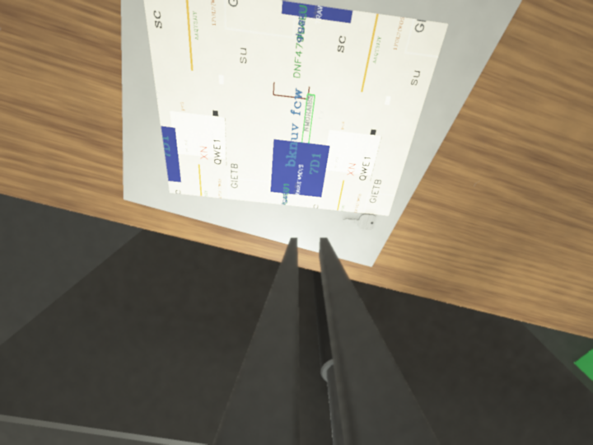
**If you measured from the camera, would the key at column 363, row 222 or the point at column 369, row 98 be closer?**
the point at column 369, row 98

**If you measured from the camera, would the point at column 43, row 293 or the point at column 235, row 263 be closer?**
the point at column 235, row 263

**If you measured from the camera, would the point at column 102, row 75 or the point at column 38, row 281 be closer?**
the point at column 102, row 75

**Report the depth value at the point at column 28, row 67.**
25.8cm

